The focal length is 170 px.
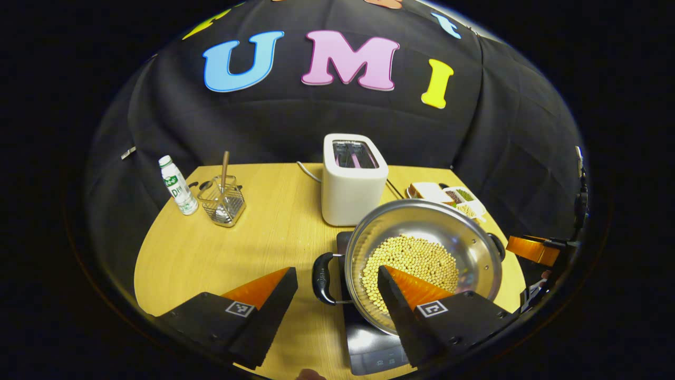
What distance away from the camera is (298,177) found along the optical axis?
20.19 inches

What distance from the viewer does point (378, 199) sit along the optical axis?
0.334 metres

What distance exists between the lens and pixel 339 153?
0.419 meters

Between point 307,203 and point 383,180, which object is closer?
point 383,180

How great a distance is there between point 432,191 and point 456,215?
198 mm

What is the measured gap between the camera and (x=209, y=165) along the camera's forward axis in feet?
1.927

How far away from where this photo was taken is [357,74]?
0.507 meters

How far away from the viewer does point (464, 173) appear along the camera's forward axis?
0.869m

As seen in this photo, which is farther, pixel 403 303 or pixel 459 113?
pixel 459 113

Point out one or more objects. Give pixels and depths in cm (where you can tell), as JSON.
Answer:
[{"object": "bare bench", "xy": [211, 253], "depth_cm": 24.3}, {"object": "cooktop", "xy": [369, 345]}, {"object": "toaster", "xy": [353, 179], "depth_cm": 29.0}]

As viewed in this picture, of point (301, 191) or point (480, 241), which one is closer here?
point (480, 241)

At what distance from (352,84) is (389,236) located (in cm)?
62.7

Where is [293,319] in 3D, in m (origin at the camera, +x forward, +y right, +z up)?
(0.185, -0.073, -0.219)

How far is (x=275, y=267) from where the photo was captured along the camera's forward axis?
0.263m

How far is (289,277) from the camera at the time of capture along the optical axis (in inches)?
5.01

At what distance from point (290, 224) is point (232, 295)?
0.283 meters

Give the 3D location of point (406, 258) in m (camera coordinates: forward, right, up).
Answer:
(0.261, 0.112, -0.127)

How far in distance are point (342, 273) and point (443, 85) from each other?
0.927m
